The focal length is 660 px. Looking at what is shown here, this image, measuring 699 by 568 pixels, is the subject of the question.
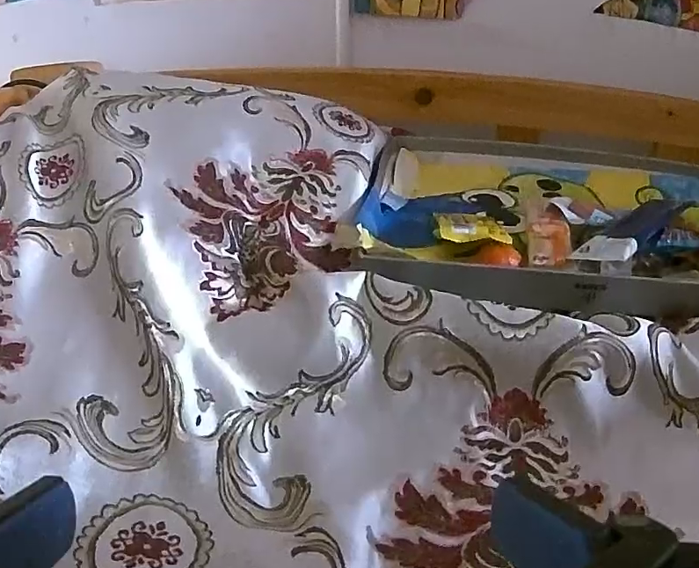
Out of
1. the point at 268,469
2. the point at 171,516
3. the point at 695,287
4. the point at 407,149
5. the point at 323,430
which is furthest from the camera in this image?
the point at 407,149

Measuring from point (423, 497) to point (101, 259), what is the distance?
0.257m

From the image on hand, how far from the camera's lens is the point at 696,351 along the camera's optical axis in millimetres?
387

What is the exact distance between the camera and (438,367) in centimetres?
39.9

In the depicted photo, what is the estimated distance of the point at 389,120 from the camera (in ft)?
2.254

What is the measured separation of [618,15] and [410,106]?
29.0 centimetres

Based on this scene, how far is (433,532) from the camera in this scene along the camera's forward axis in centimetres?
31.8

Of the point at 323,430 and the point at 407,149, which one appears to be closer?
the point at 323,430

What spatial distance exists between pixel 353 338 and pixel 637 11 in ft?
1.875

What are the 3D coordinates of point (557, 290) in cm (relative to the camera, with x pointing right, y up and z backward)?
(14.7, -0.3, -44.2)

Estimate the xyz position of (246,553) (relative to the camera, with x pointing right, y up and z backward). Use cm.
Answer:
(-4.7, -12.7, -28.7)

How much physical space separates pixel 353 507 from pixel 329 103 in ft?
1.403

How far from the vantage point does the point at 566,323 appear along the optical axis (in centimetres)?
38.0

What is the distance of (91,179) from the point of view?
1.463 ft

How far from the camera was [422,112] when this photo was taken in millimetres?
683

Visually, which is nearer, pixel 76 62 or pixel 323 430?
pixel 323 430

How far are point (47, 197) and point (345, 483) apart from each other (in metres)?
0.304

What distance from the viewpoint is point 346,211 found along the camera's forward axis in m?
0.515

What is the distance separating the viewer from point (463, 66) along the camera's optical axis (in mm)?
726

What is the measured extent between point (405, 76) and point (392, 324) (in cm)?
36.5

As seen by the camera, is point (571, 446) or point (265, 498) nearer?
point (265, 498)

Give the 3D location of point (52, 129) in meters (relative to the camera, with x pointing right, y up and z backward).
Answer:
(-0.254, 0.138, -0.514)

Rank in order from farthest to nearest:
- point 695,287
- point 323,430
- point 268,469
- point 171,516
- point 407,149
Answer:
point 407,149, point 695,287, point 323,430, point 268,469, point 171,516
